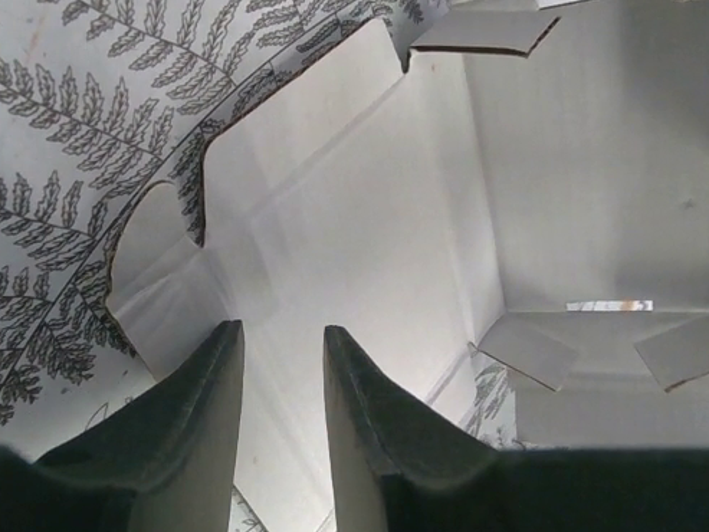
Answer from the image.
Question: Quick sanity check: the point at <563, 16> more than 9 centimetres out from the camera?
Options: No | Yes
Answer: Yes

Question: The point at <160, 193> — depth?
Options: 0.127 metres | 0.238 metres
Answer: 0.127 metres

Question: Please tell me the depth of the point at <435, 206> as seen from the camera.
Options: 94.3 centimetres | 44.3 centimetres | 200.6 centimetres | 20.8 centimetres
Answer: 20.8 centimetres

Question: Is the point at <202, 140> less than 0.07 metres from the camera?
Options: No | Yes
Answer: No

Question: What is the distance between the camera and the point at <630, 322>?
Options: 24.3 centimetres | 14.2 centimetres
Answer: 24.3 centimetres

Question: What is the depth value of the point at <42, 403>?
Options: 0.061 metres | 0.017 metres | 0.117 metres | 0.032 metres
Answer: 0.117 metres

